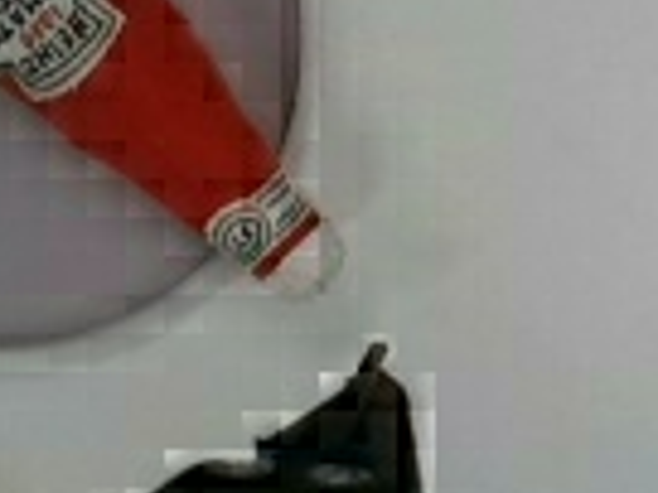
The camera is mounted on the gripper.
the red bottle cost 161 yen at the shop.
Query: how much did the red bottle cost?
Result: the red bottle cost 161 yen.
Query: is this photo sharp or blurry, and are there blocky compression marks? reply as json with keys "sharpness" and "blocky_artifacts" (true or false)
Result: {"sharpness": "blurry", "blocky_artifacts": true}
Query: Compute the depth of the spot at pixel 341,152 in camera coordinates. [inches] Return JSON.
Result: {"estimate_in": 22.5}
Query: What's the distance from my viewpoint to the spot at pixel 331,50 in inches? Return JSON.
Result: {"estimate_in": 22.3}
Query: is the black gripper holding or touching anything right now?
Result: no, the gripper doesn't appear to be holding or touching anything.
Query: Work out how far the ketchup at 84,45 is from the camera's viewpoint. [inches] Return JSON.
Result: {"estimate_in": 20.7}
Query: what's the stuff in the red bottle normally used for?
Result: adding flavor to food
